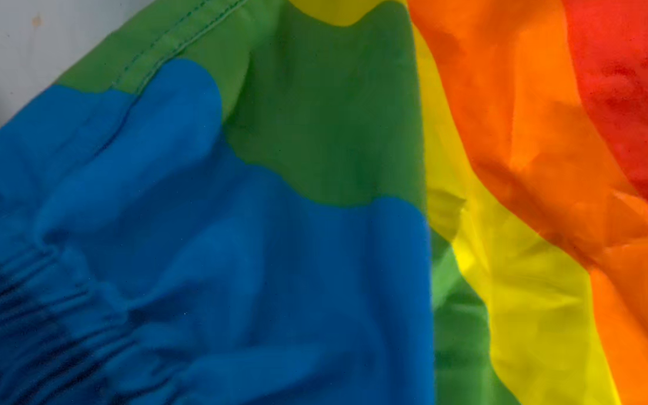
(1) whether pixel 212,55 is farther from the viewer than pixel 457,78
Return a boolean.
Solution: false
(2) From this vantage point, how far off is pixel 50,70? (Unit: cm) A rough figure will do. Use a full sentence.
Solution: Measured from the camera, pixel 50,70 is 19 cm away.
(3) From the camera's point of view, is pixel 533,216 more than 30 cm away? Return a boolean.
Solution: false
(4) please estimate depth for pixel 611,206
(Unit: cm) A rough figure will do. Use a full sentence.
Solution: The estimated depth of pixel 611,206 from the camera is 20 cm.
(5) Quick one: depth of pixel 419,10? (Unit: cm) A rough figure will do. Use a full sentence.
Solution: The estimated depth of pixel 419,10 from the camera is 18 cm.
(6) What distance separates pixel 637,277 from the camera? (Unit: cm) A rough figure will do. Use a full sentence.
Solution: From the viewpoint of this photo, pixel 637,277 is 20 cm away.
